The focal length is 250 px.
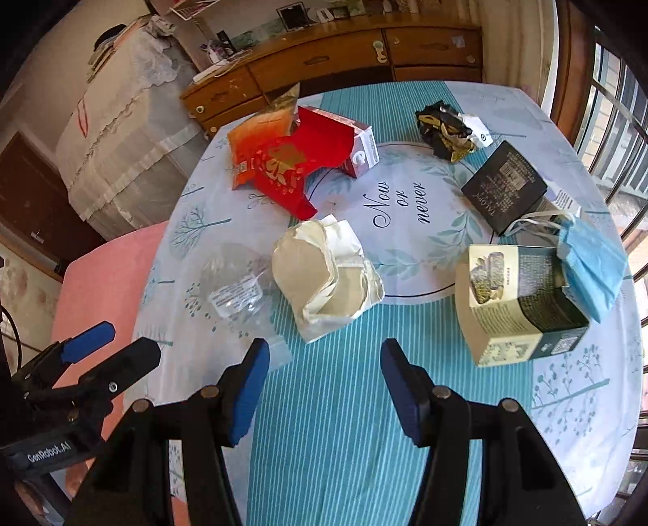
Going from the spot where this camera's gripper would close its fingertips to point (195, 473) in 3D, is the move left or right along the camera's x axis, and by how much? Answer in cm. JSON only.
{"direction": "left", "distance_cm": 3.3}

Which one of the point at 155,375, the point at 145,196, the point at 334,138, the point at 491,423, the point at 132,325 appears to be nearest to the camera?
the point at 491,423

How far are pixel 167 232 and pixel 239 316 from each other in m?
0.233

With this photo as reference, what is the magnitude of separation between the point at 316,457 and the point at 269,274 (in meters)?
0.174

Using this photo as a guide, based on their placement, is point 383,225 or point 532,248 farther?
point 383,225

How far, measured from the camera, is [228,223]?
0.293 meters

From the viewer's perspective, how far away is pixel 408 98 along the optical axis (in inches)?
11.93

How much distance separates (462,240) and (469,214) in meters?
0.031

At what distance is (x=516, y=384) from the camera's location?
0.439 ft

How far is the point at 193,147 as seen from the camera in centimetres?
95.3

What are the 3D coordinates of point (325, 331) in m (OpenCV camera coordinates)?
(0.001, 0.037, 0.170)

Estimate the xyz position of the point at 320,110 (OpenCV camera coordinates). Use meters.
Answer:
(-0.004, -0.206, 0.252)

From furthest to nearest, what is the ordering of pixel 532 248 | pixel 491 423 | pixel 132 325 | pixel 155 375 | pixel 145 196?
pixel 145 196 → pixel 132 325 → pixel 155 375 → pixel 532 248 → pixel 491 423

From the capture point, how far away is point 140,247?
23.77 inches

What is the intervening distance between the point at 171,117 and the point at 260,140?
97.9 cm

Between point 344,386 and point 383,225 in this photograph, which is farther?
point 383,225

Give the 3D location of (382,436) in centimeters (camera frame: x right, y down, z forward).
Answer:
(4.3, 11.7, 15.4)

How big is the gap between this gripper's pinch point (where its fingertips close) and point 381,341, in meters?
0.071

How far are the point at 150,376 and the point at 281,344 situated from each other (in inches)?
7.83

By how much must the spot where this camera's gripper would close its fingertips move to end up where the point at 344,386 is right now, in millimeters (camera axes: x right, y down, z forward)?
(15, 46, 49)

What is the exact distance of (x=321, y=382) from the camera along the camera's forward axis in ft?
0.606

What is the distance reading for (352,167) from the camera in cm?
24.0

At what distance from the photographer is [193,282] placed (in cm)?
27.3

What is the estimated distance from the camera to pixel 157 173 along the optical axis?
982 millimetres

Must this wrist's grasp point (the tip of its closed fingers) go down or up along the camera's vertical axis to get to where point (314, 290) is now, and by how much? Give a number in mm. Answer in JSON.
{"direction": "up", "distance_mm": 30}

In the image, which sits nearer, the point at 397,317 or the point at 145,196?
the point at 397,317

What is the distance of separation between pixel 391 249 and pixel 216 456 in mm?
199
